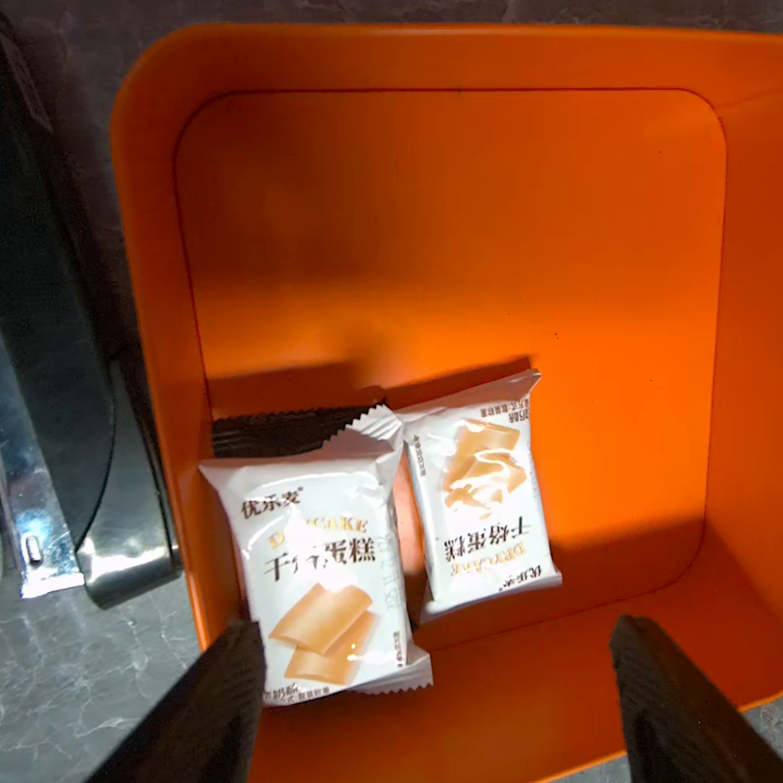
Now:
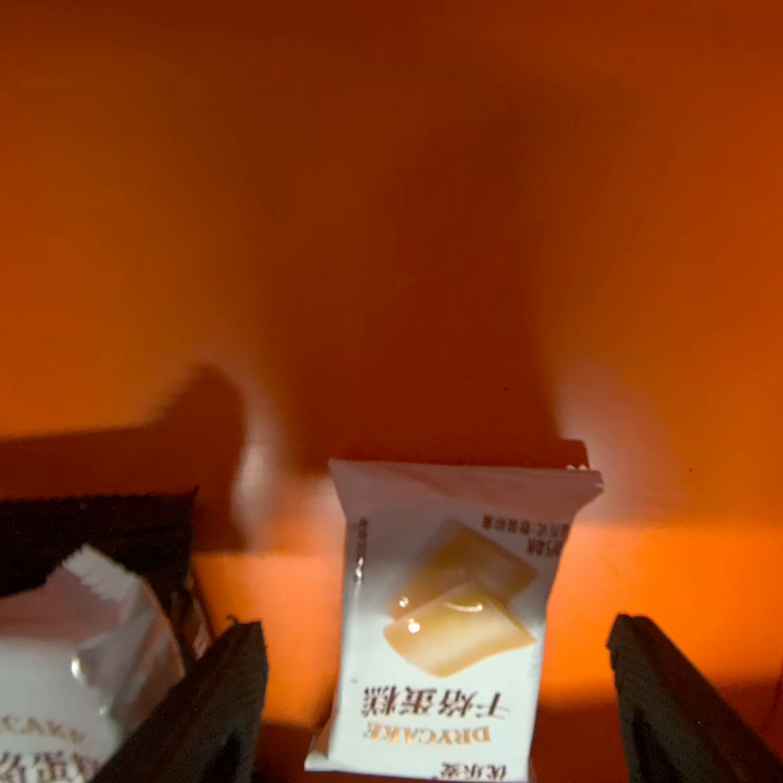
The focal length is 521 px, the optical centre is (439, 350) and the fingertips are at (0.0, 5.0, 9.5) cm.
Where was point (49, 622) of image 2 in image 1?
[354, 450]
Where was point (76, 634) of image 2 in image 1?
[373, 454]
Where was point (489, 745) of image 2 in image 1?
[525, 555]
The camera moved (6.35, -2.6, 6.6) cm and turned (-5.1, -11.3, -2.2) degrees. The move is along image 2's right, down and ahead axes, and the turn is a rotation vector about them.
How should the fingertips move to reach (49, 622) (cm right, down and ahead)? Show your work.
In image 1: (354, 450)
Lens distortion: small
With the camera's turn undone = (354, 450) rotated by (5.1, 11.3, 2.2) degrees = (455, 400)
Disparity in x = 455 - 49 = 406 px
Pixels from centre = 455 - 439 = 16 px
Depth = (focal length * move right - pixels from centre * move ahead) / disparity = (521 * 6.35 - 16 * 6.6) / 406 = (3308.35 - 105.6) / 406 = 3202.75 / 406 = 7.9 cm
Right of the camera ~ -5.9 cm
Down from the camera ~ 3.9 cm
Offset = (right, down, depth) - fingertips = (-5.9, 3.9, 7.9) - (0.0, 5.0, 9.5) = (-5.9, -1.1, -1.6) cm
Between the fingers? no
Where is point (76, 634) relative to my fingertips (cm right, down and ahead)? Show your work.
In image 1: (373, 454)
Lens distortion: small
With the camera's turn undone = (373, 454) rotated by (5.1, 11.3, 2.2) degrees = (473, 405)
Disparity in x = 473 - 76 = 397 px
Pixels from centre = 473 - 439 = 34 px
Depth = (focal length * move right - pixels from centre * move ahead) / disparity = (521 * 6.35 - 34 * 6.6) / 397 = (3308.35 - 224.4) / 397 = 3083.95 / 397 = 7.8 cm
Right of the camera ~ -5.4 cm
Down from the camera ~ 4.0 cm
Offset = (right, down, depth) - fingertips = (-5.4, 4.0, 7.8) - (0.0, 5.0, 9.5) = (-5.4, -1.0, -1.7) cm
Between the fingers? no
